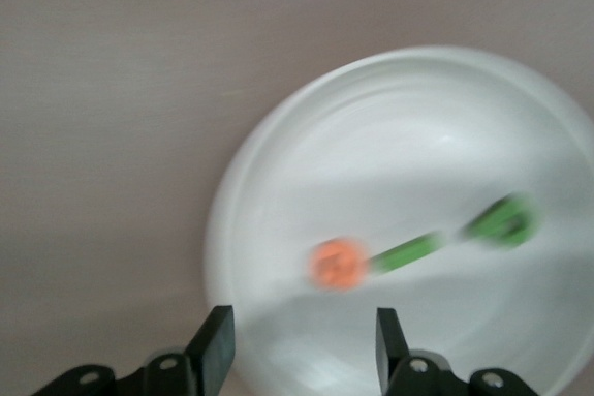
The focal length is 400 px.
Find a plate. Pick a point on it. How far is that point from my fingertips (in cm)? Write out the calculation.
Where the fingertips would meet: pixel (306, 328), depth ≈ 16.4 cm
Plate: pixel (467, 185), depth ≈ 21.0 cm
Forward = object depth - fingertip depth = 21.0 - 16.4 = 4.6 cm
Right of the fingertips ≈ 8.1 cm
Down from the fingertips ≈ -5.8 cm
Straight-line distance = √(forward² + right² + down²) = √(4.6² + 8.1² + (-5.8)²) = 11.0 cm
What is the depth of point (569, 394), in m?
0.23
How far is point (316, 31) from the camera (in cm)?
20.5
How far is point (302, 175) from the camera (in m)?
0.20
